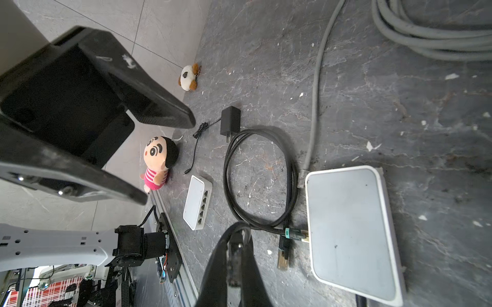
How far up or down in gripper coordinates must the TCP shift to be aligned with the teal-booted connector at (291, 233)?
86 millimeters down
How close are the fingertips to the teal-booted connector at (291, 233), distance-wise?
137 millimeters
